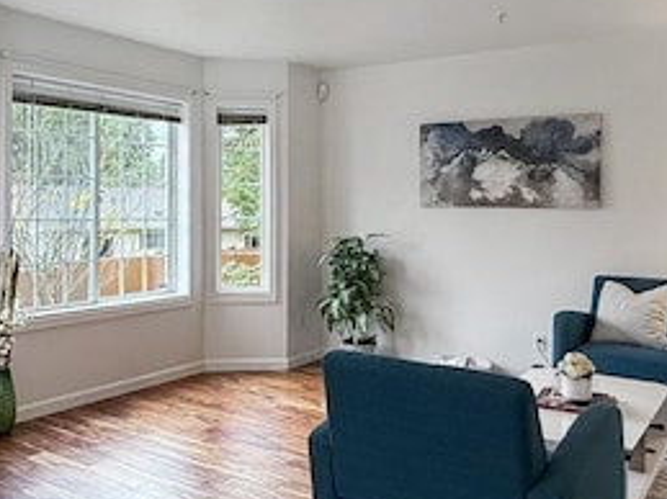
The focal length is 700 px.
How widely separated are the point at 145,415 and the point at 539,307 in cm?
299

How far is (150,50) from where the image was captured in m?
5.21

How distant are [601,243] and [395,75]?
7.00 ft

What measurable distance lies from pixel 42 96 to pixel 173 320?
1.96m

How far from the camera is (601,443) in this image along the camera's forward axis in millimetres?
2040

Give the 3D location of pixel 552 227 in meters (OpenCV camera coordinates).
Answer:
(1.56, -0.14, 5.32)

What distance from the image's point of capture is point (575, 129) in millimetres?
5191

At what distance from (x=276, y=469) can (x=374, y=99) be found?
3526 mm

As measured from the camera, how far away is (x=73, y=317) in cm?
455

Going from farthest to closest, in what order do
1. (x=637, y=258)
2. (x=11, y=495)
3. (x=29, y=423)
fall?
(x=637, y=258) → (x=29, y=423) → (x=11, y=495)

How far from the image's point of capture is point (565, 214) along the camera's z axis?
17.3 feet

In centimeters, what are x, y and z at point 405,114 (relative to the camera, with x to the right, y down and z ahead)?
(55, -110, 592)

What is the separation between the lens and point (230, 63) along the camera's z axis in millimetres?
5781

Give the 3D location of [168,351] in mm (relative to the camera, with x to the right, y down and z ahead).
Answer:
(-1335, 817, 5387)

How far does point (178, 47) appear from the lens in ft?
17.4

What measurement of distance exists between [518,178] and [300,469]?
9.51 ft

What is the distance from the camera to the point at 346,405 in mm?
1946

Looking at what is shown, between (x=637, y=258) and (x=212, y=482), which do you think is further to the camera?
(x=637, y=258)

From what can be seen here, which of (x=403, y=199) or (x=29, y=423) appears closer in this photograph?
(x=29, y=423)

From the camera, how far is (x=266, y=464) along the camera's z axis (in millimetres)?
3647

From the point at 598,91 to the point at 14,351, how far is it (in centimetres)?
432

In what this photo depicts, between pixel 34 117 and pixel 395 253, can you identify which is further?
pixel 395 253

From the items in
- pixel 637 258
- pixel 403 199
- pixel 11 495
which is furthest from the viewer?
pixel 403 199
